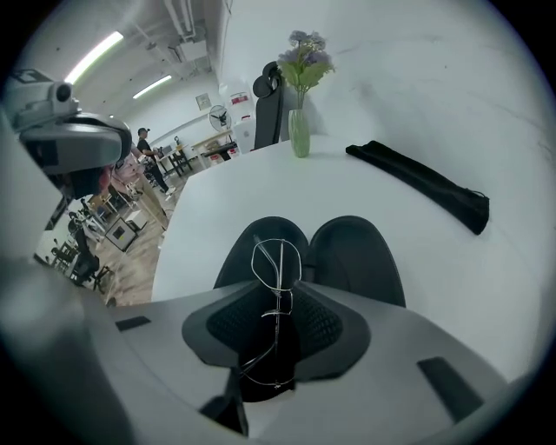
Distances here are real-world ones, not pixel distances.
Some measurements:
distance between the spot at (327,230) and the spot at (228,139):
4049mm
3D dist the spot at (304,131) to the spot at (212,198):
277mm
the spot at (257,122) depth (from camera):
794mm
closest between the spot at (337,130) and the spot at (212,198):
The spot at (212,198)
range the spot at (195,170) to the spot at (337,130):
4069mm
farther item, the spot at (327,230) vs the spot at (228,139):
The spot at (228,139)
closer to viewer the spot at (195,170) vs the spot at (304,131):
The spot at (304,131)
